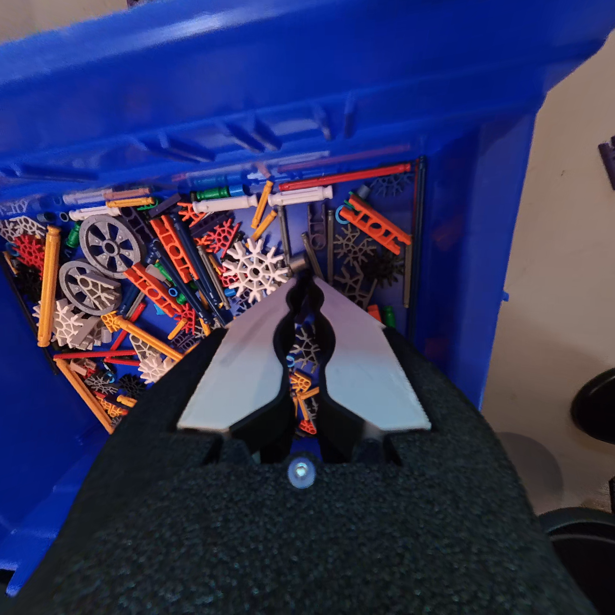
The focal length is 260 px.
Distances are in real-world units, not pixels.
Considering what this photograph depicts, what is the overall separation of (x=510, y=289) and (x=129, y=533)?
18.1cm

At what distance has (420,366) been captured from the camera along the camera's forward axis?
0.080 metres

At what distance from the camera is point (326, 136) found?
0.079 metres

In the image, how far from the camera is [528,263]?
13.7 cm

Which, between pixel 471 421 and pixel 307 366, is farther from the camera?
pixel 307 366

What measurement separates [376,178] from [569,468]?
0.813 ft

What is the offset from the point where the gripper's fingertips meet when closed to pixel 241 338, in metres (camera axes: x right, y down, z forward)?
(-0.023, 0.026, -0.061)

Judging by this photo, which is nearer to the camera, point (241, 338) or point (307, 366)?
point (241, 338)

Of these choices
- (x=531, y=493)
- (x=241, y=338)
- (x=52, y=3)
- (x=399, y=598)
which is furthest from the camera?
(x=531, y=493)

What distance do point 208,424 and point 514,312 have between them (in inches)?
6.62

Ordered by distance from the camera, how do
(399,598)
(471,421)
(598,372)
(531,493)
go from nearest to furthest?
(399,598) → (471,421) → (598,372) → (531,493)

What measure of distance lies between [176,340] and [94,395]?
4.09 inches

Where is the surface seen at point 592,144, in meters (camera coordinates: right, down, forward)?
(0.125, -0.071, 0.113)

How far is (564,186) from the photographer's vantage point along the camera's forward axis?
121mm

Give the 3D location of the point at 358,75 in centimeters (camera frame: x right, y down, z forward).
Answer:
(1.0, -4.6, 5.1)

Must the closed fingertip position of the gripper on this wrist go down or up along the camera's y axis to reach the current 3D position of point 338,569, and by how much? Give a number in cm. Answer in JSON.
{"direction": "down", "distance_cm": 5.6}

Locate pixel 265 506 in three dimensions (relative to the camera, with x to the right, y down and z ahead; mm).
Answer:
(-8, 36, 47)

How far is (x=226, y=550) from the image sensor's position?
4.2 cm

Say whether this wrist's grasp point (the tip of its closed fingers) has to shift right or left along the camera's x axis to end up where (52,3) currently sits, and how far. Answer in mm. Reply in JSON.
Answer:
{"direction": "left", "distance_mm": 117}

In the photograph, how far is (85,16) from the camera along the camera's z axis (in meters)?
0.119

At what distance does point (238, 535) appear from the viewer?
0.142ft

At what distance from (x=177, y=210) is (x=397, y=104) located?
0.126 metres

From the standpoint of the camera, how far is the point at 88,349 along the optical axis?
19.6 centimetres

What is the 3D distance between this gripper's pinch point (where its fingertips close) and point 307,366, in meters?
0.062

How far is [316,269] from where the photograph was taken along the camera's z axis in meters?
0.145

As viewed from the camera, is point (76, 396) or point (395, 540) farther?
point (76, 396)
